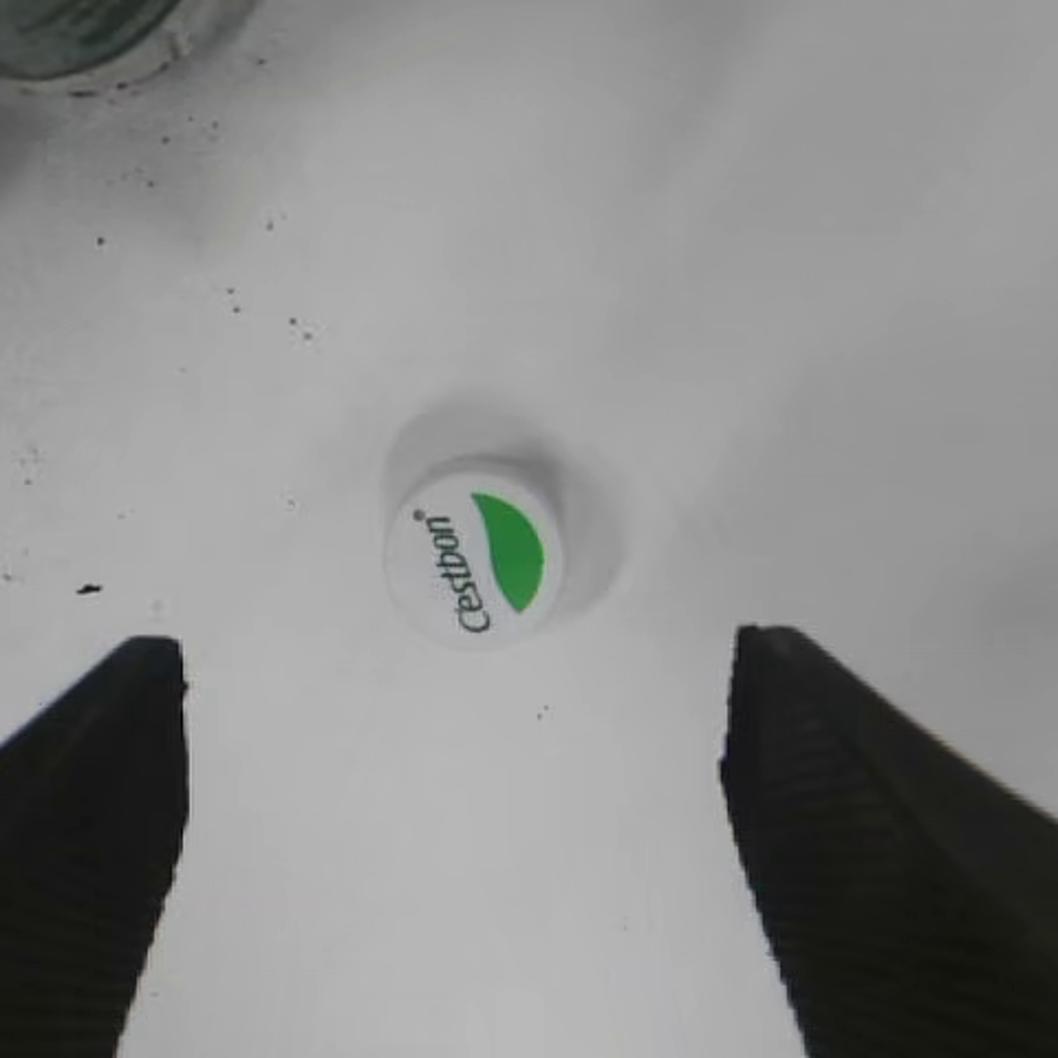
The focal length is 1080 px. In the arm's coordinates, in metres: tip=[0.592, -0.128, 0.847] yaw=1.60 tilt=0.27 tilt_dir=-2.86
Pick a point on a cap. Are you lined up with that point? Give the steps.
Cap: pixel (477, 549)
Spot straight below the gripper: (477, 588)
Error right in the picture ≈ 0.000 m
Error up in the picture ≈ 0.007 m
Picture right, in the arm's axes = (cos(yaw), sin(yaw)) = (cos(1.60), sin(1.60)) = (-0.029, 1.000)
Picture up, in the arm's axes = (-sin(yaw), cos(yaw)) = (-1.000, -0.029)
Move = error right · picture right + error up · picture up = 0.000 · (-0.029, 1.000) + 0.007 · (-1.000, -0.029) = (-0.007, 0.000) m
New position = tip + move = (0.592, -0.128) + (-0.007, 0.000) = (0.585, -0.128) m
Length of the move = √((-0.007)² + 0.000²) = 0.007 m
Lined up (within 0.02 m)? 0.007 < 0.02, so yes
